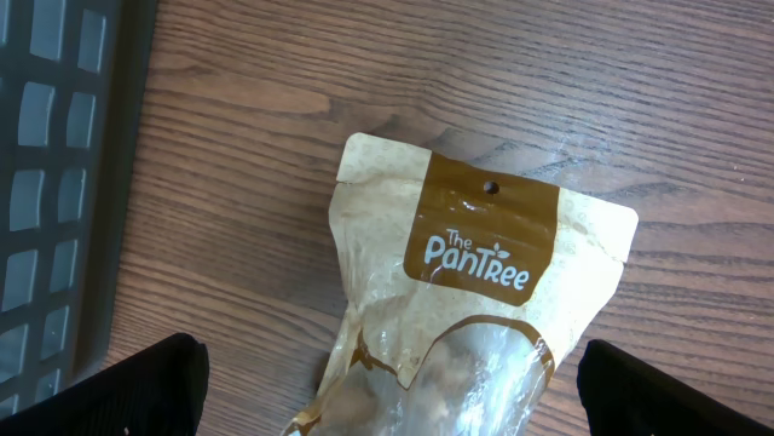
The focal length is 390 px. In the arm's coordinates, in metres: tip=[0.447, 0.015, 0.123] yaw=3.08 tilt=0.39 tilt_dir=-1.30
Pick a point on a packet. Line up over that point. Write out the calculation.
Packet: pixel (481, 252)
Where the gripper would land: (412, 275)
Error right in the picture ≈ 0.032 m
Error up in the picture ≈ 0.010 m
Picture right, in the arm's axes = (cos(yaw), sin(yaw)) = (cos(3.08), sin(3.08)) = (-0.998, 0.062)
Picture up, in the arm's axes = (-sin(yaw), cos(yaw)) = (-0.062, -0.998)
Move = error right · picture right + error up · picture up = 0.032 · (-0.998, 0.062) + 0.010 · (-0.062, -0.998) = (-0.033, -0.008) m
Target = tip + move = (0.447, 0.015) + (-0.033, -0.008) = (0.414, 0.007) m
Length of the move = √((-0.033)² + (-0.008)²) = 0.034 m
Already lined up (within 0.02 m)? 0.034 ≥ 0.02, so no
